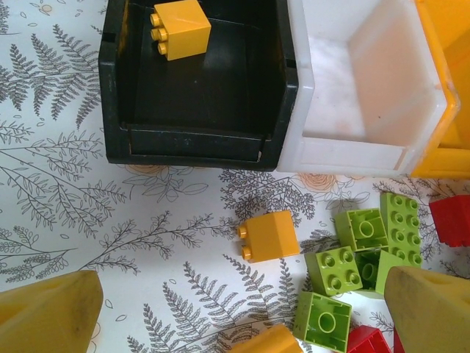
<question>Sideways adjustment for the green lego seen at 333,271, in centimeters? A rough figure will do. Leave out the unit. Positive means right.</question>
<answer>+7</answer>
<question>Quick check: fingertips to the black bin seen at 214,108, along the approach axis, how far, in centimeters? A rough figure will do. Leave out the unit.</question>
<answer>18</answer>
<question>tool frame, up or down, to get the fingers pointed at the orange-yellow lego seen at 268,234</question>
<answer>down</answer>
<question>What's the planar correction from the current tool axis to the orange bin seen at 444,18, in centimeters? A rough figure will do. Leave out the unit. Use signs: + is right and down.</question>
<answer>+21, -9</answer>
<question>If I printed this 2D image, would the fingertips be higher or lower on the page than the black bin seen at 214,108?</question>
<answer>Lower.</answer>
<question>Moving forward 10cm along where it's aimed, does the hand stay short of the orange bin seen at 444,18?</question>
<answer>Yes.</answer>
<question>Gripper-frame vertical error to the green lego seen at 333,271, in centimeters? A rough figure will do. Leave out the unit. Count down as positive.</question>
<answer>+8</answer>
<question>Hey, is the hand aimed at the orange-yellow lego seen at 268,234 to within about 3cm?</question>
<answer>No.</answer>
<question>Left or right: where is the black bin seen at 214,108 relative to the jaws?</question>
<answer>left</answer>
